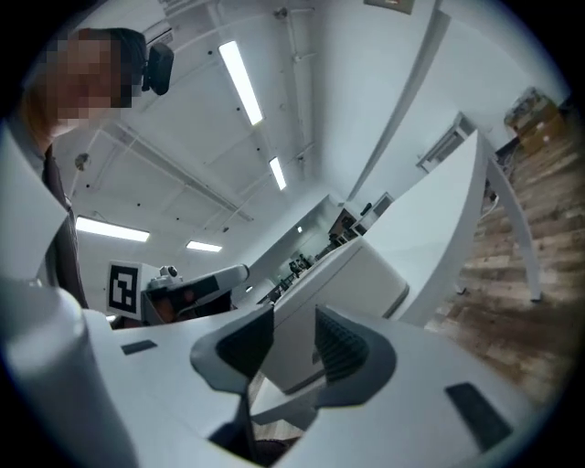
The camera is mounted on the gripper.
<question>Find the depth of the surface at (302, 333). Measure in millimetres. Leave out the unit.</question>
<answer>127</answer>
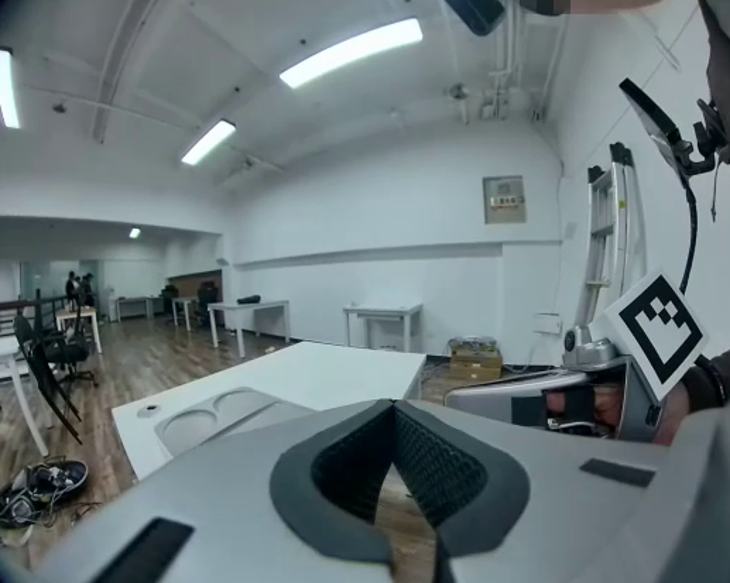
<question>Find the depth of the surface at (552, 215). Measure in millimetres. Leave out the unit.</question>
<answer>1704</answer>
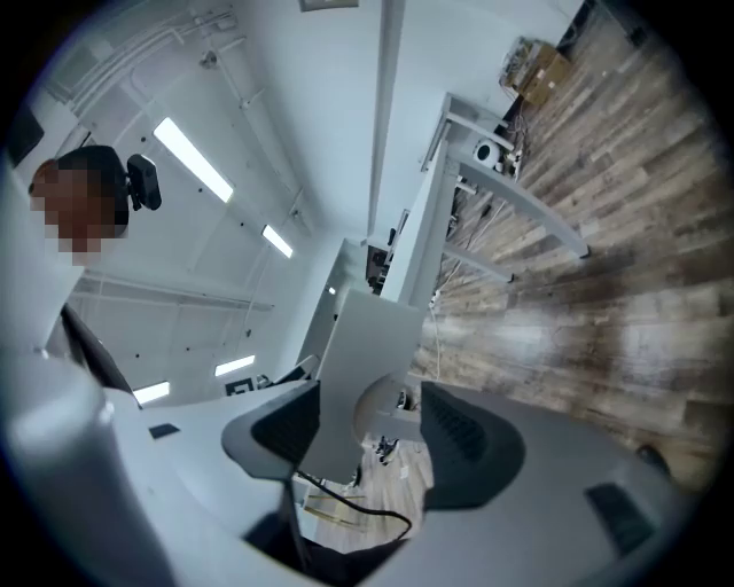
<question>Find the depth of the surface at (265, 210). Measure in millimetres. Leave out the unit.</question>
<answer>2894</answer>
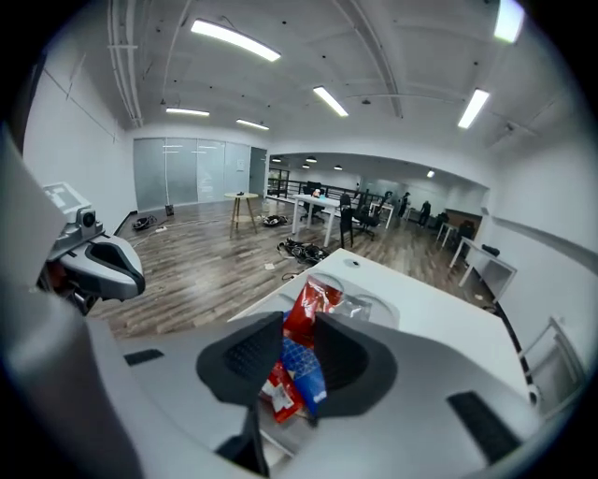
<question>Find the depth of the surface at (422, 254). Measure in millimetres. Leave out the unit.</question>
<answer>2605</answer>
